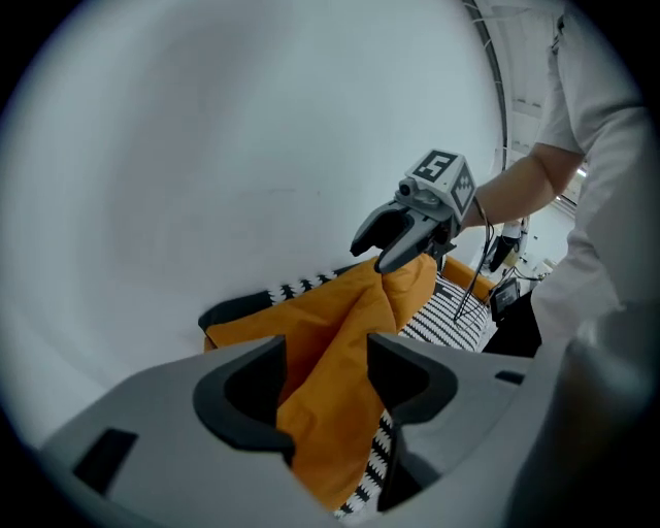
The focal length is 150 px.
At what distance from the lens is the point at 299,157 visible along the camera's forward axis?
12.63 inches

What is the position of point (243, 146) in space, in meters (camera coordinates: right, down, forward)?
(-0.165, -0.227, 0.246)

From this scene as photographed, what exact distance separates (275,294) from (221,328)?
0.685 feet

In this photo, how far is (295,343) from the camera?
0.322 metres

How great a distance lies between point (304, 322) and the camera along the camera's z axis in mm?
344

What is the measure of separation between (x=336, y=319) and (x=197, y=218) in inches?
15.46

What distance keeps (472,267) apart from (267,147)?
81.48 inches

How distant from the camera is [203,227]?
28.0cm

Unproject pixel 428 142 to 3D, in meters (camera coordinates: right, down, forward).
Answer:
(0.454, -0.535, 0.528)

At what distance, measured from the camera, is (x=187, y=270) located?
29.5 cm

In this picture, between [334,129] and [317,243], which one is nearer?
[334,129]

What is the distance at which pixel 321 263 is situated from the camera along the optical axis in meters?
0.553

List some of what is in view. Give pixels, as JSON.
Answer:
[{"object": "cushion", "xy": [331, 339]}]

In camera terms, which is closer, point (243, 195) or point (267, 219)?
point (243, 195)

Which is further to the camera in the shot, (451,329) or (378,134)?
(451,329)

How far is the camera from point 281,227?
1.289 ft

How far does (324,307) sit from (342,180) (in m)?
0.356

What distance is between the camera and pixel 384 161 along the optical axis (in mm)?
461
